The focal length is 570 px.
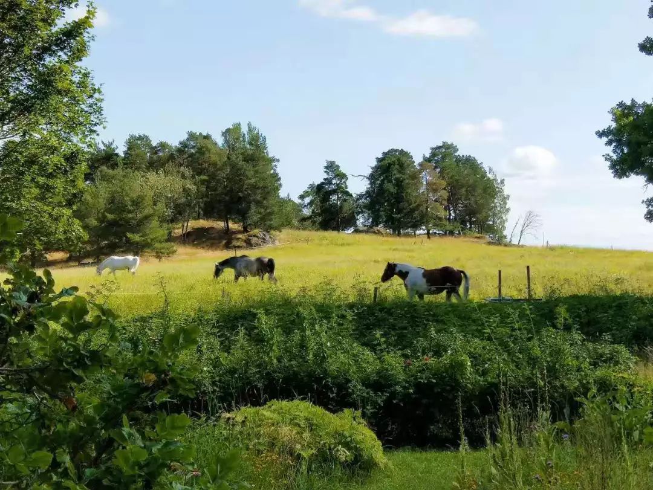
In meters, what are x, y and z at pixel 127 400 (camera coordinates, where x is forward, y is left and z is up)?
(2.31, 0.81, -0.63)

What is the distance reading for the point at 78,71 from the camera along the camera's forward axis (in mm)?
22094

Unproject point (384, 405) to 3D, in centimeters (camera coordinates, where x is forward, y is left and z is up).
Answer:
(803, -82, -228)

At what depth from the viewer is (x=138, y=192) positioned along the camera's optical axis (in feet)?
179

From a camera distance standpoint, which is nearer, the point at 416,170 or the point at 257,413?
the point at 257,413

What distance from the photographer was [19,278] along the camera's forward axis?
2285 mm

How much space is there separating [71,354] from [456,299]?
1860 cm

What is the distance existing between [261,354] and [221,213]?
2341 inches

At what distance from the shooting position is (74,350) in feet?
7.17

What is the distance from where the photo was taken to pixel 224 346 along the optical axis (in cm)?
1027

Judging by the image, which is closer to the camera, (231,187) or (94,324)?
(94,324)

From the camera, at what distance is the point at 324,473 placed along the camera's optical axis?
607 cm

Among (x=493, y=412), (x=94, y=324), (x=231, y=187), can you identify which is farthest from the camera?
(x=231, y=187)

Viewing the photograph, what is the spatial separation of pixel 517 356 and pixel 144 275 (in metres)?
25.3

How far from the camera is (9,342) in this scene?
2.41 m

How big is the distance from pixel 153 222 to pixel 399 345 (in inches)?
1854

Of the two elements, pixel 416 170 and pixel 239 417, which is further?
pixel 416 170

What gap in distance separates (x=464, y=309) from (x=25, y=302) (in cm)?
1328

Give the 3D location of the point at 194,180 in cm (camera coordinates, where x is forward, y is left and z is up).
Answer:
(7300, 1700, 825)

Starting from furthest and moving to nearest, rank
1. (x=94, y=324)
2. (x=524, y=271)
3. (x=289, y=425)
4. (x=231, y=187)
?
1. (x=231, y=187)
2. (x=524, y=271)
3. (x=289, y=425)
4. (x=94, y=324)

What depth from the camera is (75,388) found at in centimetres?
246

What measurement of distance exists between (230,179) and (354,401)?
200 feet

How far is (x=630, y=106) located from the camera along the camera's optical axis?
20531mm
